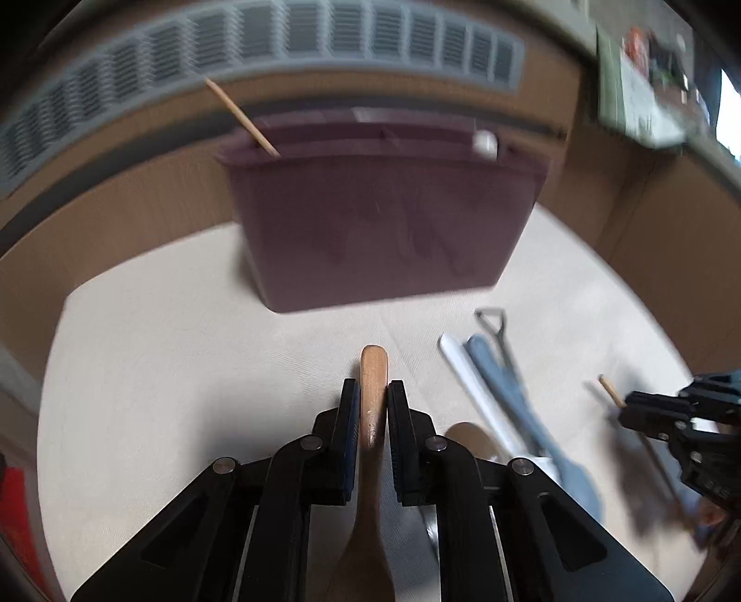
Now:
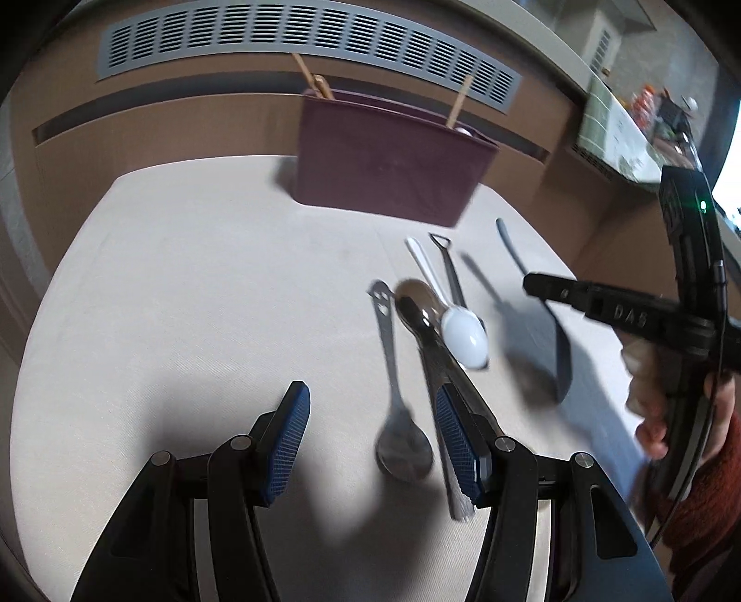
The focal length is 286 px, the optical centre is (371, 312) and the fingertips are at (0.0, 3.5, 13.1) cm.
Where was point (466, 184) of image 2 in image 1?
[512, 226]
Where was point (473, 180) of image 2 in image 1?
[521, 219]
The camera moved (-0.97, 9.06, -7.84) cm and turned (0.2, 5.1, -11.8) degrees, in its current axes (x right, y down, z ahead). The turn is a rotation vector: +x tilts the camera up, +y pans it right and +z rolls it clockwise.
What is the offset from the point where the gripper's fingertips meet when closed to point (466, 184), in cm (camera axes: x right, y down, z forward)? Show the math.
Same point in image 1: (512, 226)
Lens distortion: too large to triangulate
Estimated depth: about 24.9 cm
Right of the camera: about 9.3 cm
Down from the camera: about -12.6 cm
From the fingertips = (right, down, depth) - fingertips = (9.3, -12.6, 24.9) - (0.0, 3.5, 13.1) = (9.3, -16.1, 11.8) cm
Between the fingers? no
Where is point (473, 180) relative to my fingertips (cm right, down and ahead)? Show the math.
Same point in image 1: (521, 219)
Lens distortion: too large to triangulate
Estimated depth: about 24.6 cm
Right of the camera: about 10.0 cm
Down from the camera: about -12.9 cm
From the fingertips = (right, down, depth) - fingertips = (10.0, -12.9, 24.6) - (0.0, 3.5, 13.1) = (10.0, -16.4, 11.5) cm
Between the fingers? no
